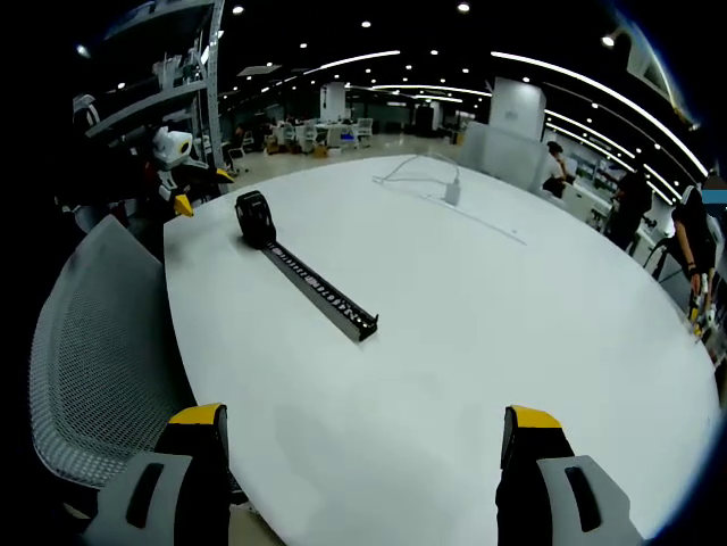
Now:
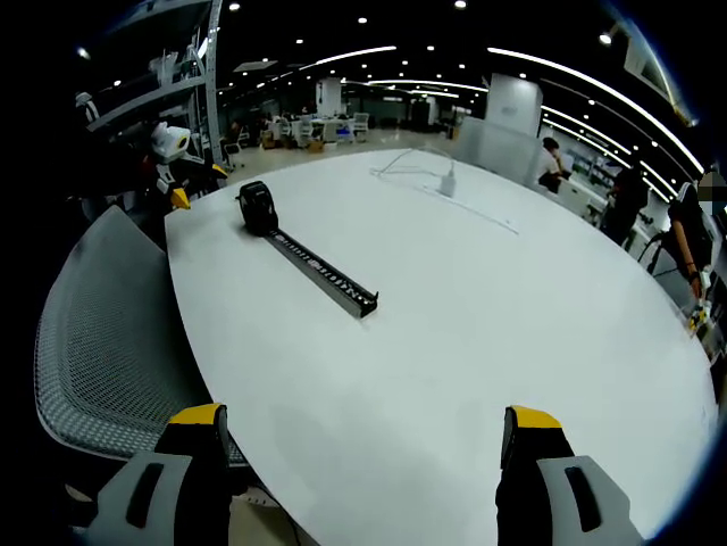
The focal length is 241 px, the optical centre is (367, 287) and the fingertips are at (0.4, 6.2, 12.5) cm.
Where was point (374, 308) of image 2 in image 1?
[374, 331]
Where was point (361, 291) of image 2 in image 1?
[360, 313]
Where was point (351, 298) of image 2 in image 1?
[350, 320]
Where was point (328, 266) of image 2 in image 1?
[326, 284]
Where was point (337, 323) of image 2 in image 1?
[335, 346]
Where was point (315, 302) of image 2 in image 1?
[312, 322]
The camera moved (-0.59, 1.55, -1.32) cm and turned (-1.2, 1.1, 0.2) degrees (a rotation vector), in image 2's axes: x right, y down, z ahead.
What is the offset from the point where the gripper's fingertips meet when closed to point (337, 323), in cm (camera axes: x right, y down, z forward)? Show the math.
In image 1: (335, 346)
Lens distortion: small
With the camera's turn undone = (335, 346) rotated by (1.2, -1.1, -0.2) degrees = (331, 341)
Parallax in y = 341 - 323 = 18 px
Pixels from centre = 341 - 287 = 54 px
Depth = (focal length * move down - pixels from centre * move ahead) / parallax = (241 * 1.55 - 54 * (-1.32)) / 18 = (373.55 - (-71.28)) / 18 = 444.83 / 18 = 24.7 cm
Right of the camera = (x - centre x) * depth / focal length = (337 - 367) * 24.7 / 241 = -3.1 cm
Down from the camera = (y - centre y) * depth / focal length = (323 - 287) * 24.7 / 241 = 3.7 cm
From the fingertips = (right, down, depth) - fingertips = (-3.1, 3.7, 24.7) - (0.4, 6.2, 12.5) = (-3.5, -2.5, 12.2) cm
Between the fingers? no
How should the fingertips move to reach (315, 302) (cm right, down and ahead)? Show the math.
In image 1: (312, 322)
Lens distortion: too large to triangulate
Depth: about 26.3 cm
Right of the camera = (x - centre x) * depth / focal length = (315 - 367) * 26.3 / 241 = -5.7 cm
Down from the camera = (y - centre y) * depth / focal length = (302 - 287) * 26.3 / 241 = 1.6 cm
From the fingertips = (right, down, depth) - fingertips = (-5.7, 1.6, 26.3) - (0.4, 6.2, 12.5) = (-6.1, -4.6, 13.8) cm
Between the fingers? no
